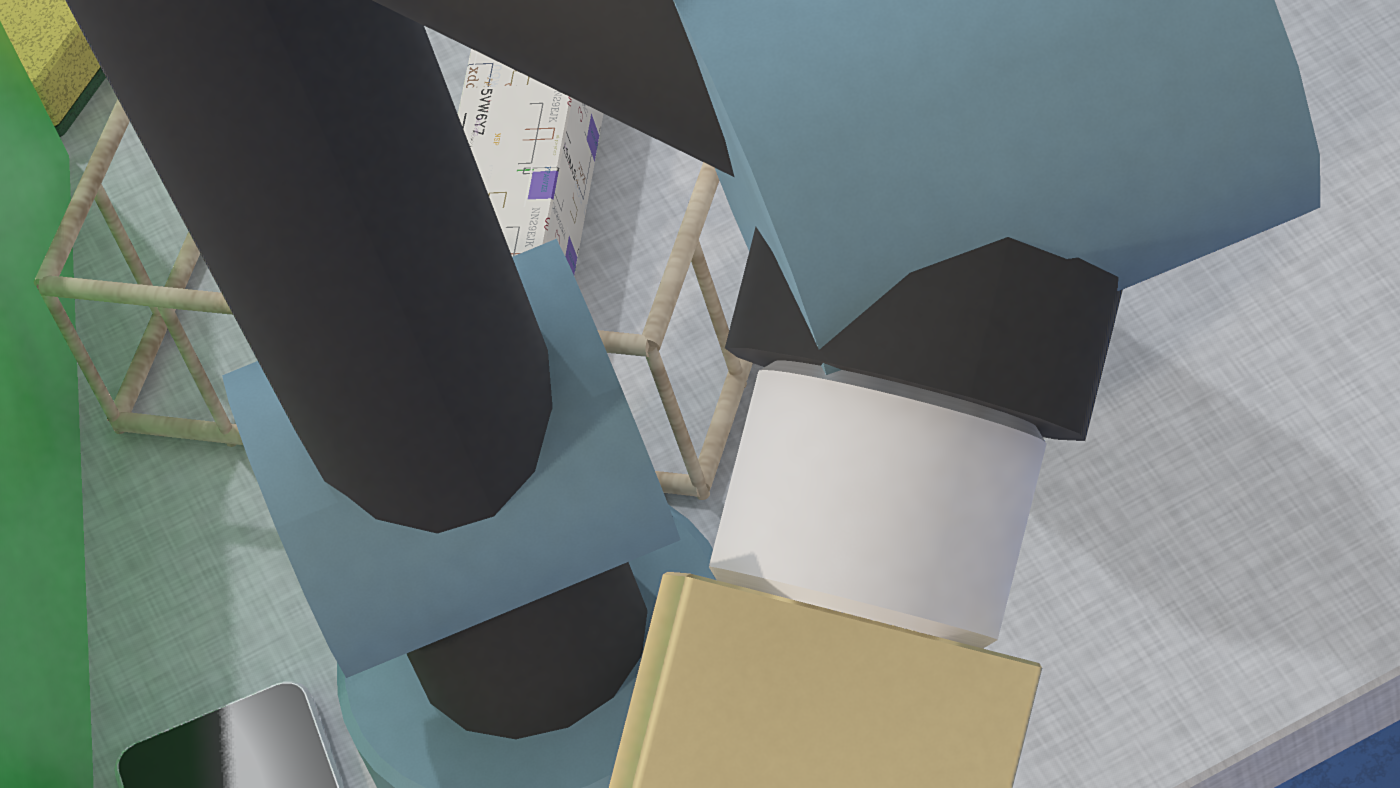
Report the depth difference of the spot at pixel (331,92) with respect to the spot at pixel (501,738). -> -0.35 m
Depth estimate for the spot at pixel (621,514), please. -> 1.32 m
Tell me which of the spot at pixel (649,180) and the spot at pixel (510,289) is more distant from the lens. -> the spot at pixel (649,180)
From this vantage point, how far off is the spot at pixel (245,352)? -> 1.60 m
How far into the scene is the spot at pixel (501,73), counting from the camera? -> 1.60 m
